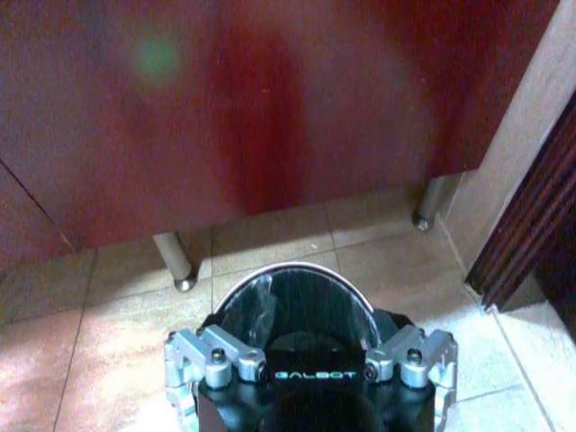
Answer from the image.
Between the point at (190, 66) and the point at (245, 245), the one that lies farther from the camera is the point at (245, 245).
Of the point at (379, 103) and the point at (503, 337), the one in front from the camera's view is the point at (379, 103).
Of the point at (66, 404) and the point at (167, 149), the lower depth value goes to the point at (167, 149).
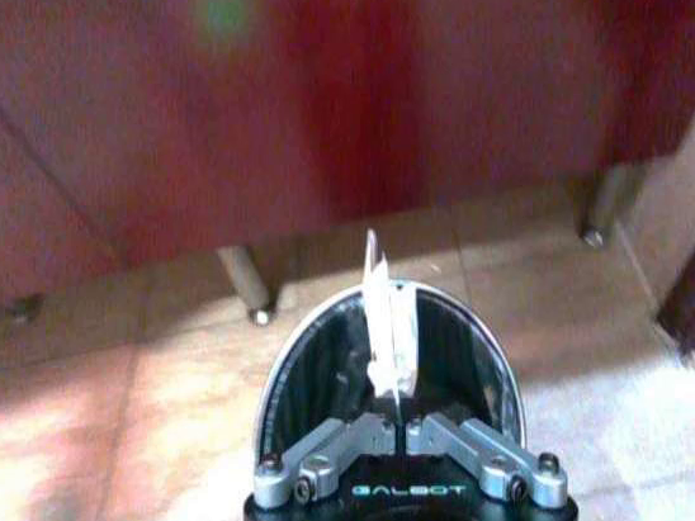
Between the point at (561, 72) and the point at (227, 323), the one that lies farther from the camera is the point at (227, 323).
Of the point at (305, 203) and the point at (195, 328), the one in front from the camera's view is the point at (305, 203).
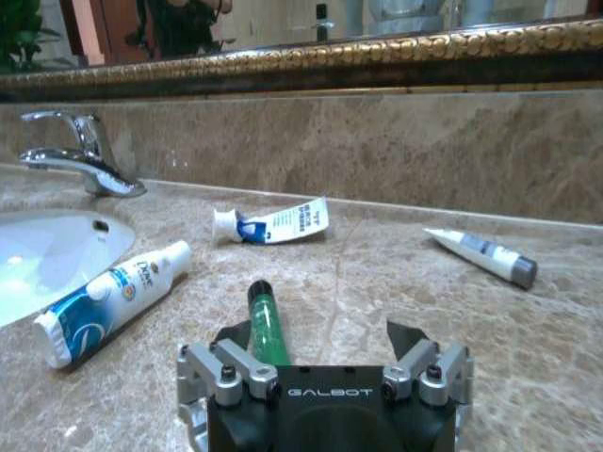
Between the flattened white-and-blue tube @ (274, 224) and the white-and-blue toothpaste tube @ (111, 295), the one that lies farther from the camera is the flattened white-and-blue tube.
Of the grey cap @ (524, 273) and the small green tube @ (266, 322), the one in front from the camera's view is the small green tube.
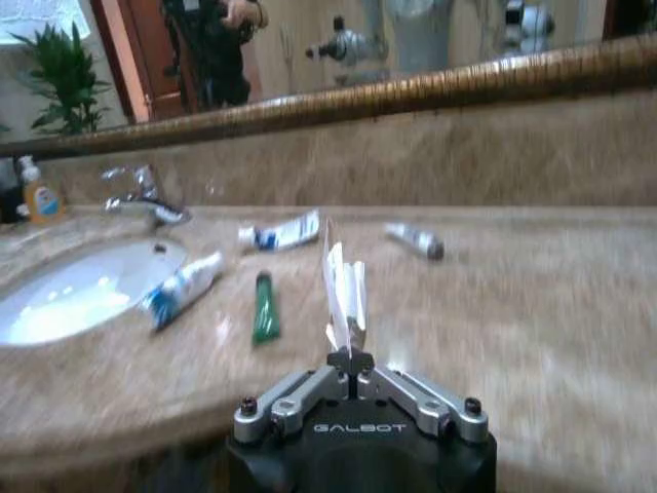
Between the dark cap @ (436, 250) and the point at (150, 385), the one that lies farther from the camera is the dark cap @ (436, 250).
Of the point at (25, 148) and the point at (102, 425), the one in front from the camera's view is the point at (102, 425).
